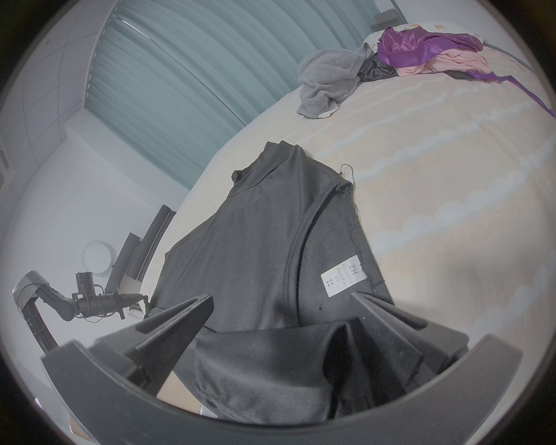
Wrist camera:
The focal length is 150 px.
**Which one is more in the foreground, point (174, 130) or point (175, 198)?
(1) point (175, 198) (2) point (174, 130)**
(2)

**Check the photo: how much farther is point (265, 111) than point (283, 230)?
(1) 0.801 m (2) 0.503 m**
(1)

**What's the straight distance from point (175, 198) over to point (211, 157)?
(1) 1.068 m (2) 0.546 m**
(1)

